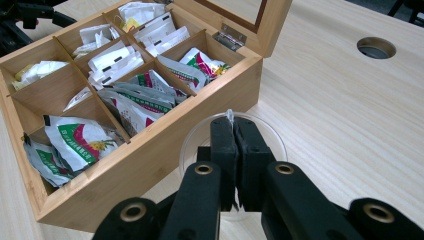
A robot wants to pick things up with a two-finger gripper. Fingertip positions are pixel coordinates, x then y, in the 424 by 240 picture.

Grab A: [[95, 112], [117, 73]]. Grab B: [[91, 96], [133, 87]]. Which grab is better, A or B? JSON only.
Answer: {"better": "A", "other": "slips"}

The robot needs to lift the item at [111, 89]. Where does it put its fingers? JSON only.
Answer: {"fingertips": [[112, 106], [131, 79]]}

